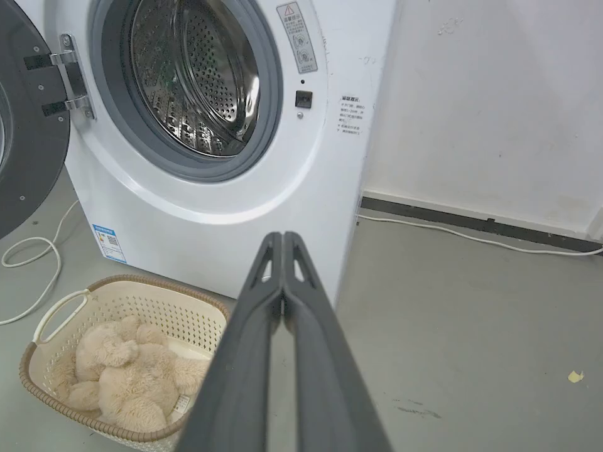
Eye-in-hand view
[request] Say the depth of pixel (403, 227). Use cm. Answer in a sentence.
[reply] From where the picture was taken, pixel (403, 227) is about 101.2 cm away.
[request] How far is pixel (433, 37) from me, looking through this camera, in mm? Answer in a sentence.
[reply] The camera is separated from pixel (433, 37) by 753 mm.
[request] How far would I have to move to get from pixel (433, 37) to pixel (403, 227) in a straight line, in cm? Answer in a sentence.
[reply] The vector from pixel (433, 37) to pixel (403, 227) has a length of 52.5 cm.
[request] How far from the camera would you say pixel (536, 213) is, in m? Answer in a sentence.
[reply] From the viewpoint of this photo, pixel (536, 213) is 0.927 m away.
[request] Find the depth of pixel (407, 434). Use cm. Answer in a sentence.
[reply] Pixel (407, 434) has a depth from the camera of 53.3 cm.
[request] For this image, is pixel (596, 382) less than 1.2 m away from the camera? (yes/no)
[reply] Yes
